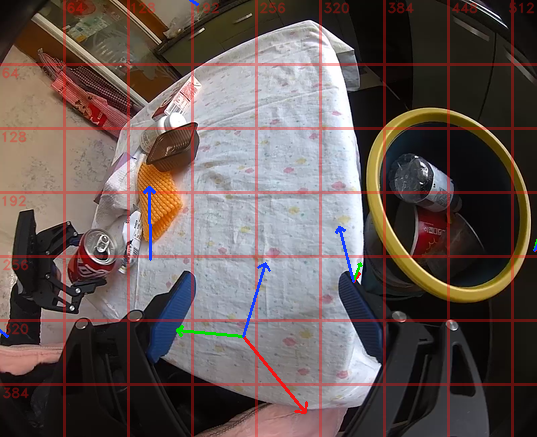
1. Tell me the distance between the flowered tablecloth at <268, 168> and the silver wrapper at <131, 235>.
Roughly 7.6in.
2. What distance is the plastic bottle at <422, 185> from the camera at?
Roughly 7.5in.
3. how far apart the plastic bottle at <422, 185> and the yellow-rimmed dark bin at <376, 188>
Roughly 3.1in.
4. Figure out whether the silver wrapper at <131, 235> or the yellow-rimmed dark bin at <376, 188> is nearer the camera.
The yellow-rimmed dark bin.
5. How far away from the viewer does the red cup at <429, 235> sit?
Roughly 9.2in.
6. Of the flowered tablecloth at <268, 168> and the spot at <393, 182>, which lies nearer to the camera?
The flowered tablecloth at <268, 168>.
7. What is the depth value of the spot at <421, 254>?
Roughly 9.4in.
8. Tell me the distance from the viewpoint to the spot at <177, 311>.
Roughly 3.4in.
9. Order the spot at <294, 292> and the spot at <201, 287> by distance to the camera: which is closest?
The spot at <294, 292>.
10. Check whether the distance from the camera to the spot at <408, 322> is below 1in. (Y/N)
N.
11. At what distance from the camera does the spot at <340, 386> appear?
Roughly 4.1in.
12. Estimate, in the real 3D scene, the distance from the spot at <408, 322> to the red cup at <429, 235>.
Roughly 10.0in.
